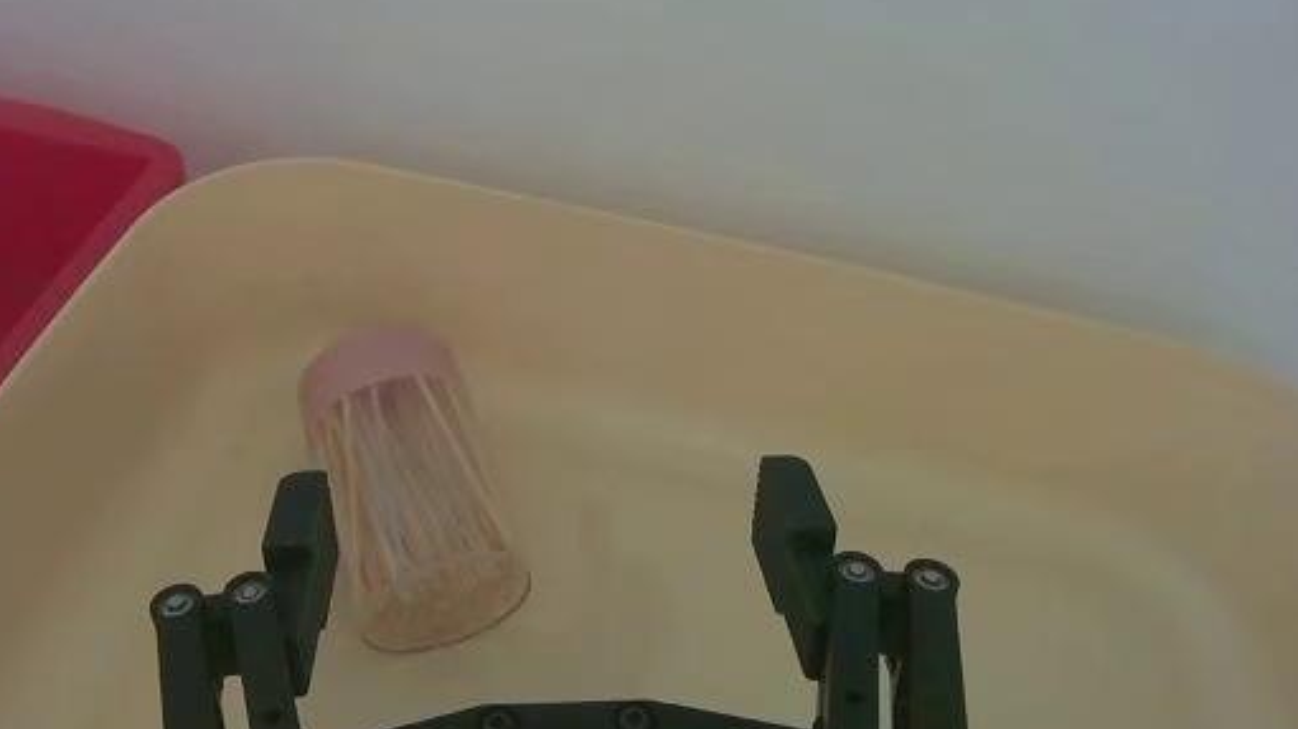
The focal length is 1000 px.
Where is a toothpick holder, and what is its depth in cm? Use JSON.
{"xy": [412, 499], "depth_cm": 26.3}
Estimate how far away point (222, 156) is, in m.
0.377
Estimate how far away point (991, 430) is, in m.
0.319
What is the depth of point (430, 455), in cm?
27.4
